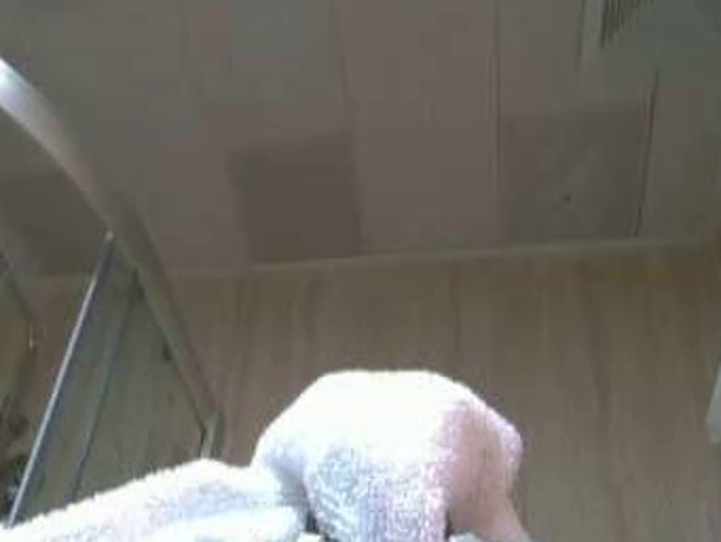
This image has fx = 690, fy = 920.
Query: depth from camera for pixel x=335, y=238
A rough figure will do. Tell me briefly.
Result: 5 feet or so.
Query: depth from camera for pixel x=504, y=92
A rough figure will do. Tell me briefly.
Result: 5 feet or so.
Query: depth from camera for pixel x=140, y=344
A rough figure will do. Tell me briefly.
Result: 4 feet or so.
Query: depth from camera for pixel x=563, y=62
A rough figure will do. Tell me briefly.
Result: 4 feet or so.
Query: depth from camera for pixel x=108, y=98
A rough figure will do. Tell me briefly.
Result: 5 feet or so.
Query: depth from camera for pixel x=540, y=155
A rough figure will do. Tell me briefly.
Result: 5 feet or so.
